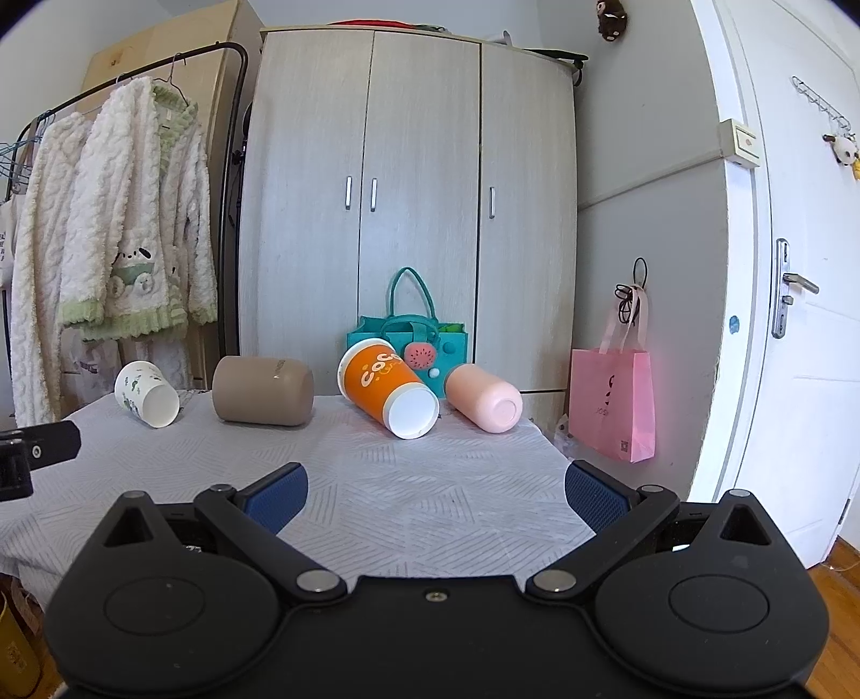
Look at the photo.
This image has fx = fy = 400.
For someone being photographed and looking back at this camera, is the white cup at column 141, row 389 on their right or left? Right
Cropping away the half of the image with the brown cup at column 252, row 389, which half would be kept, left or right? Right
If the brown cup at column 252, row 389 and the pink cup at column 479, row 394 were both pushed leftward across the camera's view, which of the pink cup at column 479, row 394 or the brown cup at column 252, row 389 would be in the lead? The brown cup
